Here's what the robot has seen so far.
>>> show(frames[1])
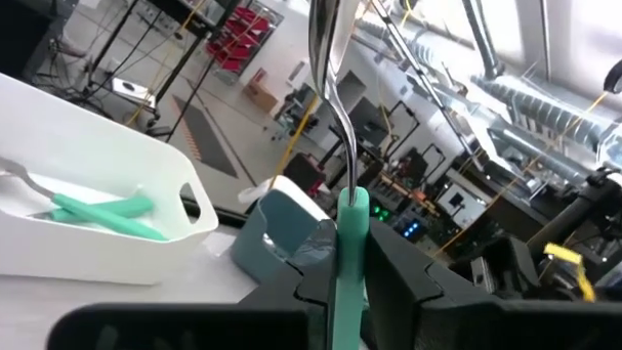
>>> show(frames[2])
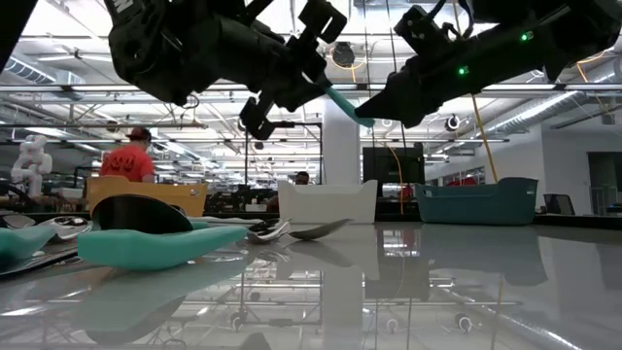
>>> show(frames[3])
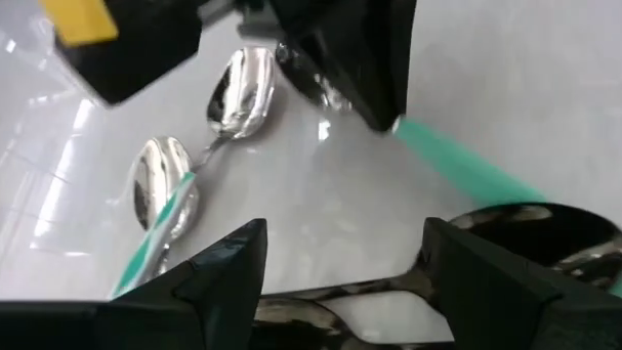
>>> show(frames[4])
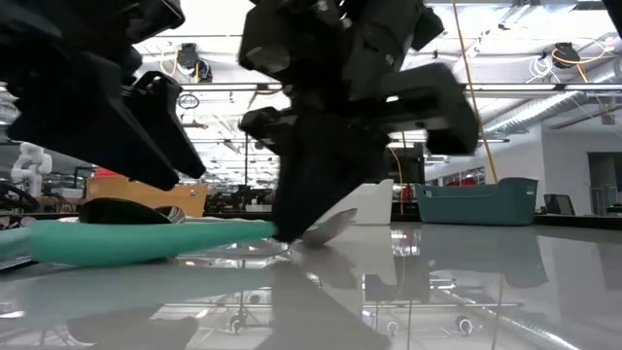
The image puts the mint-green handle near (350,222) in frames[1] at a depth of nine centimetres.
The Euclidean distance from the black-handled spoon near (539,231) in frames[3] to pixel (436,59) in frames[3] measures eleven centimetres.
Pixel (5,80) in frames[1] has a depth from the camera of twenty-six centimetres.
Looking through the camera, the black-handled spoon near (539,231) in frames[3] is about twelve centimetres away.
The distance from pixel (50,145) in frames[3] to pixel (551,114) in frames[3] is thirty-one centimetres.
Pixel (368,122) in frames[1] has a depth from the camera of four hundred thirty-three centimetres.
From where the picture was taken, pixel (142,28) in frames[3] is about nine centimetres away.
